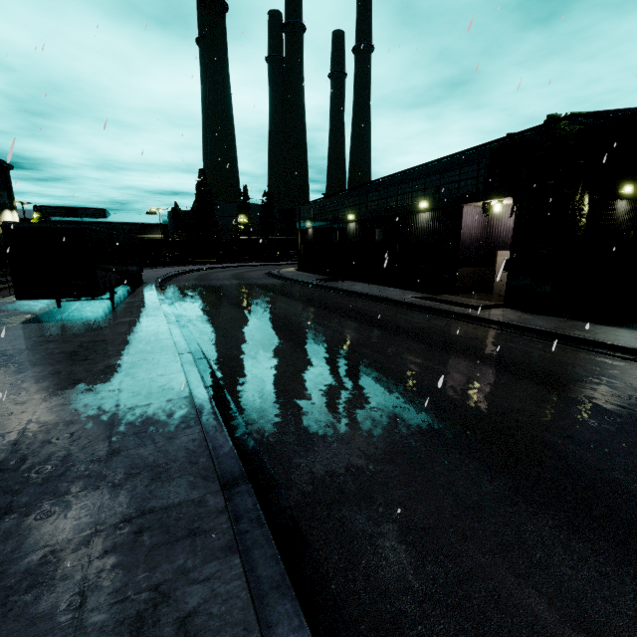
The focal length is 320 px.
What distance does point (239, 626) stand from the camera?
95.9 inches

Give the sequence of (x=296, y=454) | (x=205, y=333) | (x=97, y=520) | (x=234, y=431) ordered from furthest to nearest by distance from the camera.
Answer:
(x=205, y=333) > (x=234, y=431) > (x=296, y=454) > (x=97, y=520)

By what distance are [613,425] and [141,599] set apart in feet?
24.4

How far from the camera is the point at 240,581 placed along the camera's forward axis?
9.07 feet

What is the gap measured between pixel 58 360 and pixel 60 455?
16.1 feet

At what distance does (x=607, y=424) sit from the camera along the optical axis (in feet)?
18.8

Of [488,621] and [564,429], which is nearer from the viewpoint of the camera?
[488,621]

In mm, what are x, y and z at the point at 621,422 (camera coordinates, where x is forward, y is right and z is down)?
(5809, 5527, 1897)

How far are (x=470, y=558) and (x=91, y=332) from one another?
12169 mm

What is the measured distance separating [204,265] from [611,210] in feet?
176

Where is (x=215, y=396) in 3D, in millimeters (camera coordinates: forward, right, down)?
(6641, -2148, 1629)

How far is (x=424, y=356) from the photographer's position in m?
9.31

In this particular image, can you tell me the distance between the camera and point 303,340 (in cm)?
1090

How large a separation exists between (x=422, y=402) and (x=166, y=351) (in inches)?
269

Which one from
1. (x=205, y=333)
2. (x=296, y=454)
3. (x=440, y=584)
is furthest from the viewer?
(x=205, y=333)

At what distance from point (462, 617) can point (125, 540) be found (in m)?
3.19

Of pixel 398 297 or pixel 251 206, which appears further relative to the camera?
pixel 251 206

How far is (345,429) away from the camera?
5570 millimetres

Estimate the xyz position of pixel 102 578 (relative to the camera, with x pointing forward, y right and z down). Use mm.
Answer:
(2785, -1893, 2276)

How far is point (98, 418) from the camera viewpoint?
5406 millimetres

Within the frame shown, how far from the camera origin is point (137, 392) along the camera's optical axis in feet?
20.9

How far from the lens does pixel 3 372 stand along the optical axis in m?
7.38

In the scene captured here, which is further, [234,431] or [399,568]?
[234,431]
